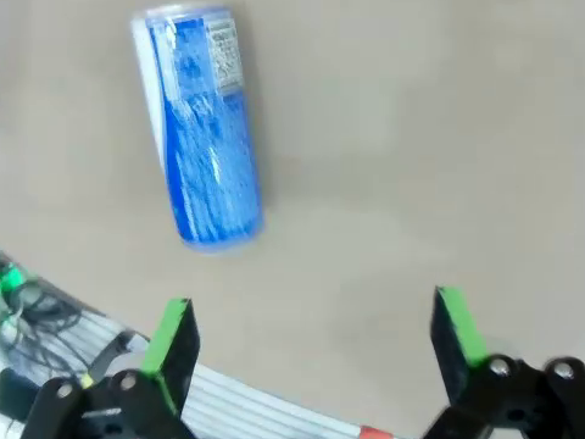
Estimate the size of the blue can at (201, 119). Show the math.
Physical size: about 12.6 cm
Endpoints: (179, 6), (227, 245)
Size in pixels = sqrt((227 - 179)^2 + (245 - 6)^2) = 244 px
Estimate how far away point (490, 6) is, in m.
0.192
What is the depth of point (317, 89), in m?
0.231
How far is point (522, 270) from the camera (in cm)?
23.8
